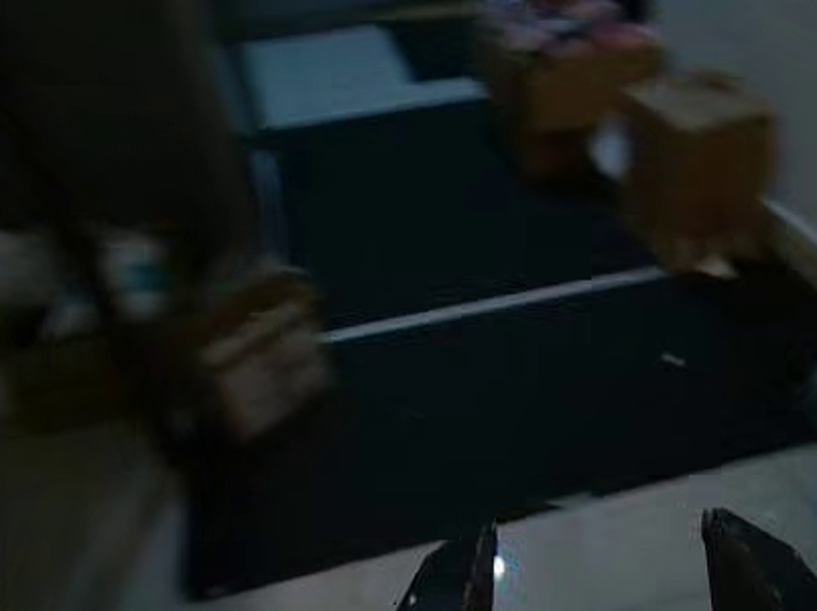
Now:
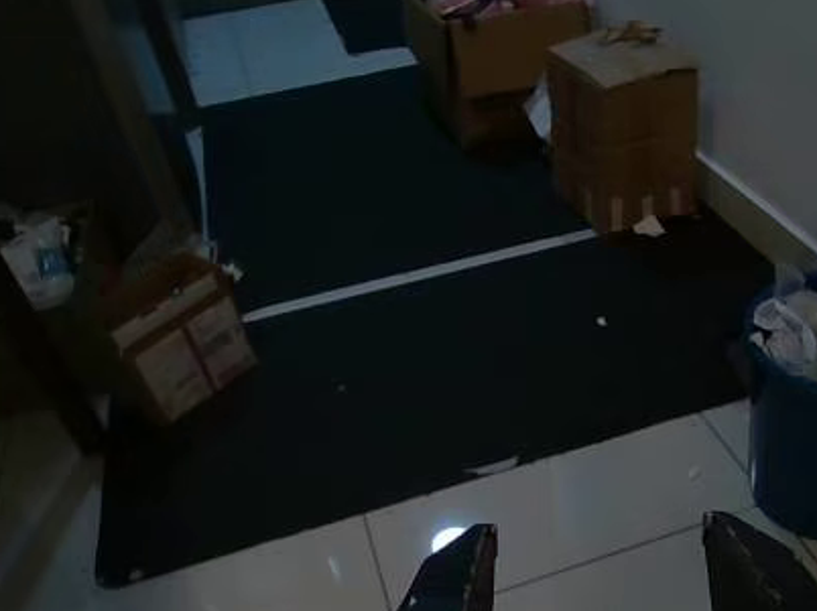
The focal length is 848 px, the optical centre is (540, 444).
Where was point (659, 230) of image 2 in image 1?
[728, 272]
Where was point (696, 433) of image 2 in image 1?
[769, 476]
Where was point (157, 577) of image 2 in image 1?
[240, 594]
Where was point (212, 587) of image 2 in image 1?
[294, 607]
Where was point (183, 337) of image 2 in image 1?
[266, 358]
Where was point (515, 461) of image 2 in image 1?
[587, 495]
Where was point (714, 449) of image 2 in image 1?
[789, 494]
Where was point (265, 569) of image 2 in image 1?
[346, 591]
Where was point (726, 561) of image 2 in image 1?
on the gripper
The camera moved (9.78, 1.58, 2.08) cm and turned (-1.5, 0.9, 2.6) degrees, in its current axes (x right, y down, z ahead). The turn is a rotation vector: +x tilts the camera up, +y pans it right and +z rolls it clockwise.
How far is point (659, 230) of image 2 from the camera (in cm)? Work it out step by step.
In image 1: (728, 272)
Lens distortion: small
Corrected for the turn = (728, 272) rotated by (1.5, -0.9, -2.6) degrees = (707, 241)
Parallax in x = 707 − 659 = 48 px
Pixels from centre = 707 − 540 = 167 px
Depth = (focal length × move right − pixels from centre × move ahead) / parallax = (848 × 9.78 − 167 × 2.08) / 48 = (8293.44 − 347.36) / 48 = 7946.08 / 48 = 165.5 cm
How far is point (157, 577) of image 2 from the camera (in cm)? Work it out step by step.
In image 1: (240, 594)
Lens distortion: small
Corrected for the turn = (240, 594) rotated by (1.5, -0.9, -2.6) degrees = (233, 586)
Parallax in x = 233 − 157 = 76 px
Pixels from centre = 233 − 540 = -307 px
Depth = (focal length × move right − pixels from centre × move ahead) / parallax = (848 × 9.78 − (-307) × 2.08) / 76 = (8293.44 − (-638.56)) / 76 = 8932 / 76 = 117.5 cm
